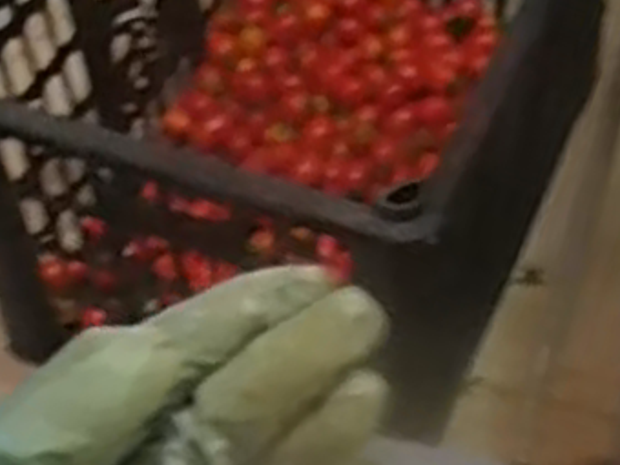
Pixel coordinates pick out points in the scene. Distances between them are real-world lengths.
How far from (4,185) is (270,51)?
0.306m

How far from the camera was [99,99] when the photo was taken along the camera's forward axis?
972 millimetres

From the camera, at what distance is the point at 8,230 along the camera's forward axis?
2.859 ft

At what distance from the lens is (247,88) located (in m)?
1.061

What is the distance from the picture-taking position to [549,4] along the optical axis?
0.757 metres

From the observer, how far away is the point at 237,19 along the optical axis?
43.38 inches

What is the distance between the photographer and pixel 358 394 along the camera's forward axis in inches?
10.89

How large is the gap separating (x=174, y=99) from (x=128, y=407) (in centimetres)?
81.6

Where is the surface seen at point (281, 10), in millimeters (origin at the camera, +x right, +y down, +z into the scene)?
(-25, -193, 1107)

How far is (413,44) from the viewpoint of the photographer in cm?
107.7

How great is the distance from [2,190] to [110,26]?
16.8 cm

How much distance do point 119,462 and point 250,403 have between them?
1.43 inches

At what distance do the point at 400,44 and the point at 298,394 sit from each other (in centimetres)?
82.7

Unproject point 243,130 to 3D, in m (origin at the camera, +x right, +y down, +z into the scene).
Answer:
(-0.054, -0.083, 1.044)

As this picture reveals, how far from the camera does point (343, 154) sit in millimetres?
1020

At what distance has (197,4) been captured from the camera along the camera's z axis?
3.507 ft

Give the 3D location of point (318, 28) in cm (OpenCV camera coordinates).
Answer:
(0.7, -17.5, 109.4)

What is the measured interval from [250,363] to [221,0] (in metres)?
0.866
